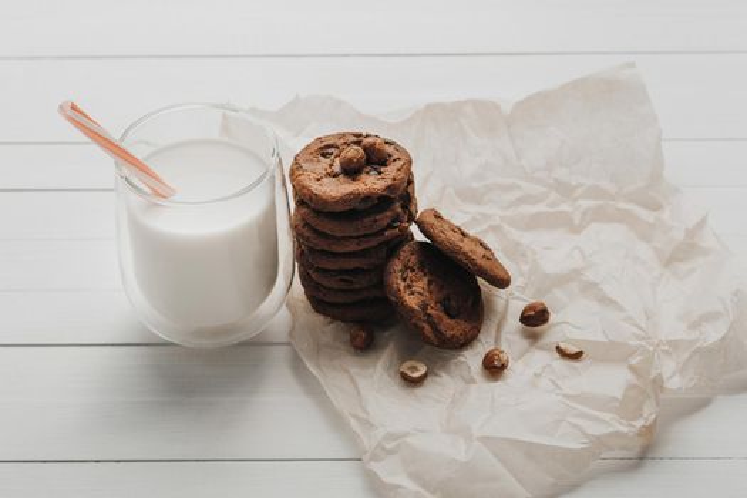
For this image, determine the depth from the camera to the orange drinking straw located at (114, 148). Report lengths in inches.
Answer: 33.2
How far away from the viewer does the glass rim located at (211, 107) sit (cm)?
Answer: 89.9
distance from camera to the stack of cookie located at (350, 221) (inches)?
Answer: 34.5
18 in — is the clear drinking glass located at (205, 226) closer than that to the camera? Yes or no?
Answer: No.
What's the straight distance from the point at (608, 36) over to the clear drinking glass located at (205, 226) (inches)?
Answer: 14.4
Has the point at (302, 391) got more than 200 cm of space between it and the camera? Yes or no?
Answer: No.
